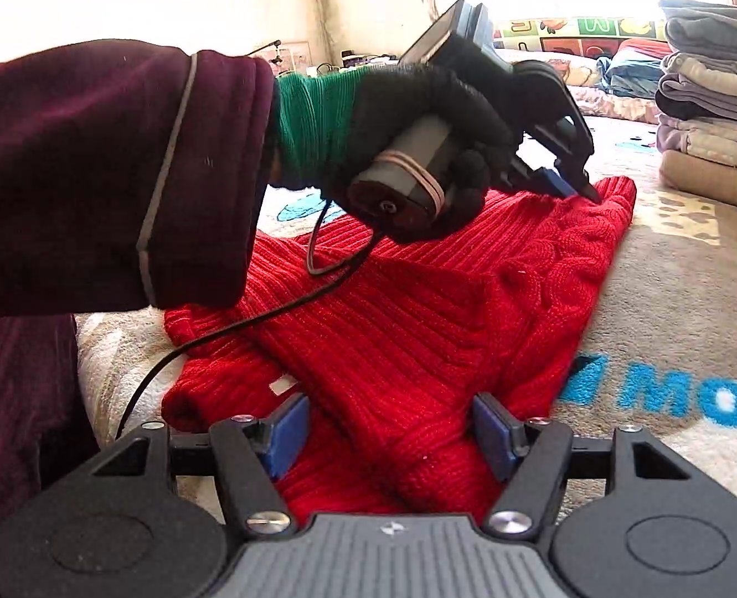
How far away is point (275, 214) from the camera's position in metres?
0.469

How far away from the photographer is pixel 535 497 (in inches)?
2.43

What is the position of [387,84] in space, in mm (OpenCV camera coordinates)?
(9, -111, 193)

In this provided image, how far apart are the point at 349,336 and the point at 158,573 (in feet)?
0.502

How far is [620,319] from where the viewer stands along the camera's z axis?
0.621 feet

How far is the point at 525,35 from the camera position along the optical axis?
1432 millimetres

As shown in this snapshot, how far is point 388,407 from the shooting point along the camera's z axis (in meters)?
0.150

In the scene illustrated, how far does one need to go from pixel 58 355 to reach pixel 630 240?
19.46 inches

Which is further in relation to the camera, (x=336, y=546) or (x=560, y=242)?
(x=560, y=242)

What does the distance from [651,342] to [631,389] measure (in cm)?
3.9

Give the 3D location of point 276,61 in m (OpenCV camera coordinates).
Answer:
(-0.489, -1.223, 1.843)

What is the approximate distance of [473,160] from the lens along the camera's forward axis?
0.207 meters

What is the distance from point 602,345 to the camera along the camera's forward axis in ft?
0.578

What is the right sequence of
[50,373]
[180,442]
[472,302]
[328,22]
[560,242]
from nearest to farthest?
[180,442]
[472,302]
[560,242]
[50,373]
[328,22]

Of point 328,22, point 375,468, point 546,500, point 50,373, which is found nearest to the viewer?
point 546,500

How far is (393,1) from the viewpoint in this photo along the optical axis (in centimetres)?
178.4

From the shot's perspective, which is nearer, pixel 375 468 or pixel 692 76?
pixel 375 468

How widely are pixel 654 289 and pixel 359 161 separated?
18.8cm

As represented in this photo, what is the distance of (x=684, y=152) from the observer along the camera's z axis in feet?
1.139

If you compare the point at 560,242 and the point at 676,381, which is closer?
the point at 676,381

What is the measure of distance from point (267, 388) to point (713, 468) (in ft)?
0.616

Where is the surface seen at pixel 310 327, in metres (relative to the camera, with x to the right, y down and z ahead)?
(-0.028, 0.014, 0.201)

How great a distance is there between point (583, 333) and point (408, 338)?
9.0 cm
